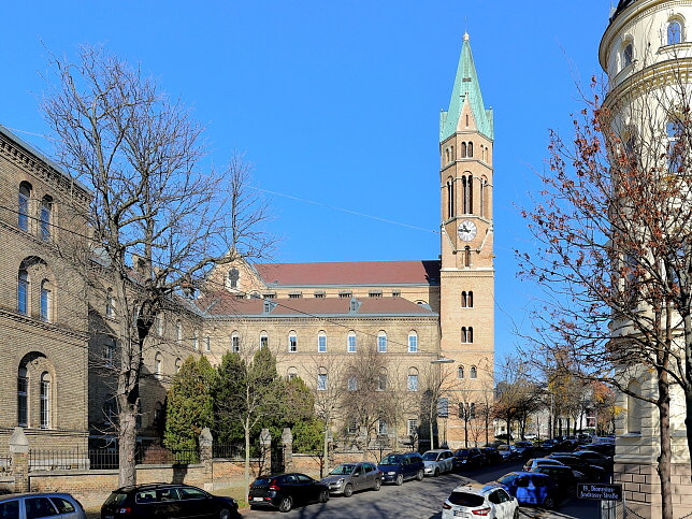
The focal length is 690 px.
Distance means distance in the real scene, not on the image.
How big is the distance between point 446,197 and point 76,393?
51.8 meters

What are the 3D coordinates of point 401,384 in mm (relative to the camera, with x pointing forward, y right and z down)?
(65188, 5206, 11726)

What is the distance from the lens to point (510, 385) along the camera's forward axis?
2601 inches

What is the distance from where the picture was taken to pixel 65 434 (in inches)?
1113

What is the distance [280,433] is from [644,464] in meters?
25.9

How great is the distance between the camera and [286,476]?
2556 centimetres

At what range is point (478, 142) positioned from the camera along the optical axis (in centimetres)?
7438

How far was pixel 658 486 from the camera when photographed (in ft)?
65.7

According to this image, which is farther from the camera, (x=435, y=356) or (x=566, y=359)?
(x=435, y=356)

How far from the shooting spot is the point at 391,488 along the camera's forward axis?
33.4 metres

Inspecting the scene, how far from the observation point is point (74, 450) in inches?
1123

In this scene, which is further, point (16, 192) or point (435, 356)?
point (435, 356)

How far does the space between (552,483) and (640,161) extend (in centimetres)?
1761

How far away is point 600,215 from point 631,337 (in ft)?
9.69

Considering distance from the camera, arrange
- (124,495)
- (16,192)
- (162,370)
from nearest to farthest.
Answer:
(124,495)
(16,192)
(162,370)

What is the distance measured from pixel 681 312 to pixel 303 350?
5891cm

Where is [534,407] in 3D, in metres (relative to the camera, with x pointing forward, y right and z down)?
(65.94, 17.94, 14.11)

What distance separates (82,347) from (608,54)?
80.1 feet

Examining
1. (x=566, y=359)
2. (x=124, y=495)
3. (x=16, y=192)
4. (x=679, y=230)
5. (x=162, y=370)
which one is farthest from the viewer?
(x=162, y=370)

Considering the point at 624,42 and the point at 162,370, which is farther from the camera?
the point at 162,370

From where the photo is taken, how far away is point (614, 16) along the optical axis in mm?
22750

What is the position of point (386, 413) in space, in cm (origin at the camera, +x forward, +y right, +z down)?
(5328, 310, 1181)

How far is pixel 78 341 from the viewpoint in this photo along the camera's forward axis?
1195 inches
